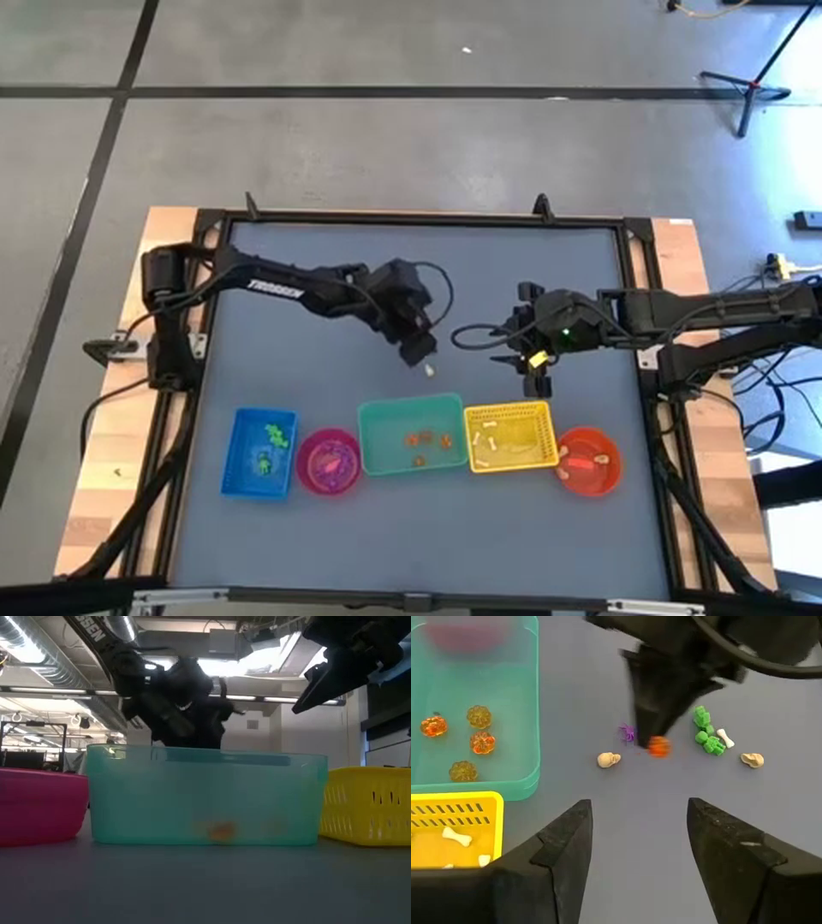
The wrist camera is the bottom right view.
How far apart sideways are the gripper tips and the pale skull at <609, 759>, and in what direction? 1.3 cm left.
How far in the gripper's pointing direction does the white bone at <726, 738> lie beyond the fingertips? Approx. 22.0 cm.
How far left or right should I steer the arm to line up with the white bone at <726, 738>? 12.3 cm right.
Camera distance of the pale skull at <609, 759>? Approx. 28.2 cm.
